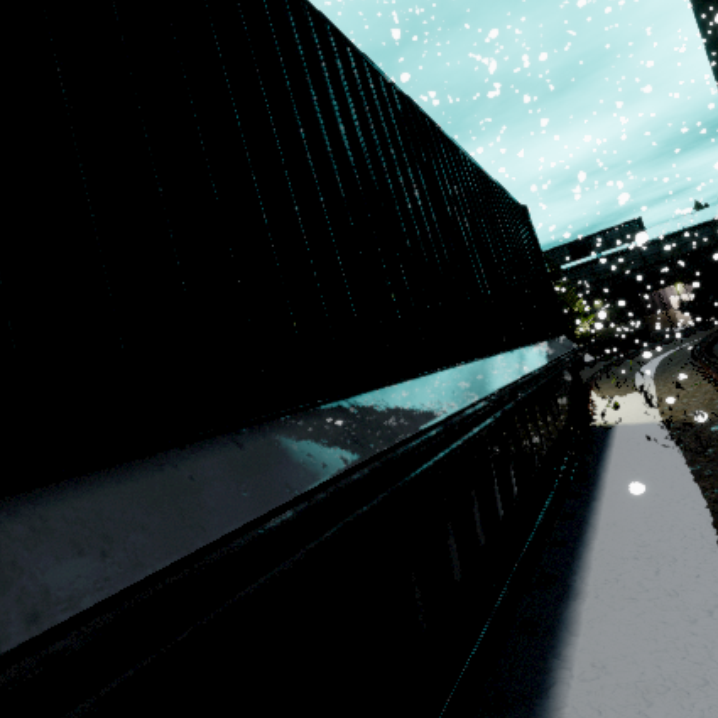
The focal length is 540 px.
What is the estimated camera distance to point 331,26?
347 centimetres

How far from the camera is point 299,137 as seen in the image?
2.57 m

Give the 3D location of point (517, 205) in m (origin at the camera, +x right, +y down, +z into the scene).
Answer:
(2.62, -2.62, 9.40)

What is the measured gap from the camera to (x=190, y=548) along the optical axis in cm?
111

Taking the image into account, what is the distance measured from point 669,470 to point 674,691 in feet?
14.1

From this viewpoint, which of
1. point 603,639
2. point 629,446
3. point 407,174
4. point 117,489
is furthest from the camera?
point 629,446

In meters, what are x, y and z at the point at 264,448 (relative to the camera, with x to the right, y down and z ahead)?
(-0.28, 0.26, 1.56)

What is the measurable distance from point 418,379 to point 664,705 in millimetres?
1804

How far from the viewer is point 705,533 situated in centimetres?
467

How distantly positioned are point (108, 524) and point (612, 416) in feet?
36.3

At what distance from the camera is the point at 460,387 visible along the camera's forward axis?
3244 mm

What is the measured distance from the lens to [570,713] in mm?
2645

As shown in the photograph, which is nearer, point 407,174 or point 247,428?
point 247,428

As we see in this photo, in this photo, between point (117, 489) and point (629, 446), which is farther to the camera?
point (629, 446)

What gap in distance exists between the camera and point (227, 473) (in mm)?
1367

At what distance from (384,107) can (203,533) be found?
374 cm

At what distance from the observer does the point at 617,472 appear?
674cm

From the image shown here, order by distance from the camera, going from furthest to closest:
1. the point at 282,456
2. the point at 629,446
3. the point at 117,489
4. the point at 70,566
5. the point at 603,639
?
the point at 629,446, the point at 603,639, the point at 282,456, the point at 117,489, the point at 70,566

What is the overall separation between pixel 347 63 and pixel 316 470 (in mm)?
3042

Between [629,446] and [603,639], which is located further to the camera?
[629,446]

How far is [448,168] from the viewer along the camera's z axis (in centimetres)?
538

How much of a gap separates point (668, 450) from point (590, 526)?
319 centimetres

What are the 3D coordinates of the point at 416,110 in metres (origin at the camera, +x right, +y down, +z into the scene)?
(0.50, -2.26, 4.90)
